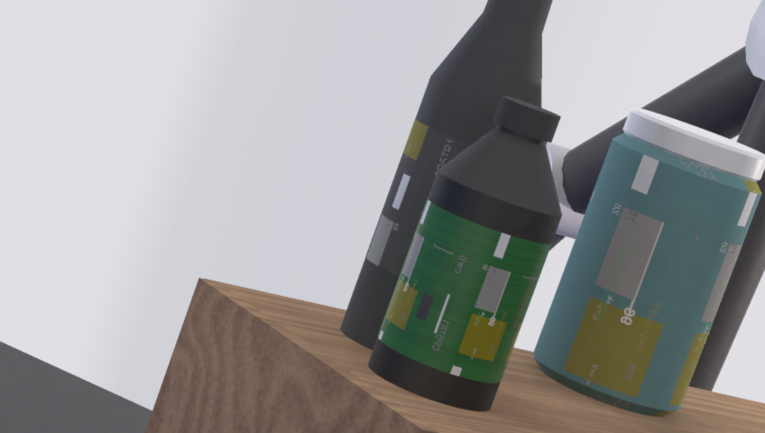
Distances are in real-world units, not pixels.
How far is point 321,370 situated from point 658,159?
0.814 ft

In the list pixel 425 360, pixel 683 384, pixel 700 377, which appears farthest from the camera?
pixel 700 377

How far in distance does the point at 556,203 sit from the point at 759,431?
0.30 meters

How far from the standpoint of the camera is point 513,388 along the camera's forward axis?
4.042 ft

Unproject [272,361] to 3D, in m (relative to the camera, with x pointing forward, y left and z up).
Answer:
(1.156, 0.053, -0.070)

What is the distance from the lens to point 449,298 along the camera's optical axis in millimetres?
1122

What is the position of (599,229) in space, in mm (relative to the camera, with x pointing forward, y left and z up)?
(1284, -117, -7)

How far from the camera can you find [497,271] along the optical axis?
3.677 ft

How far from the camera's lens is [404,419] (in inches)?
41.97

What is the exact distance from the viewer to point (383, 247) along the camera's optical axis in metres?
1.20

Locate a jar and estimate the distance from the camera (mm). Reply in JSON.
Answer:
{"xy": [649, 264], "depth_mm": 1267}

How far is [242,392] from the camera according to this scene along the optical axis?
3.841 feet

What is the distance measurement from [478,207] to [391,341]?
7.8 centimetres

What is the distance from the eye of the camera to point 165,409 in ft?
4.01

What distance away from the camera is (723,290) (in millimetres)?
1295

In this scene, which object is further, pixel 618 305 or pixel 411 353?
pixel 618 305

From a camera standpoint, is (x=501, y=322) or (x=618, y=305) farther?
(x=618, y=305)

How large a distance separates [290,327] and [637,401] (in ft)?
0.69
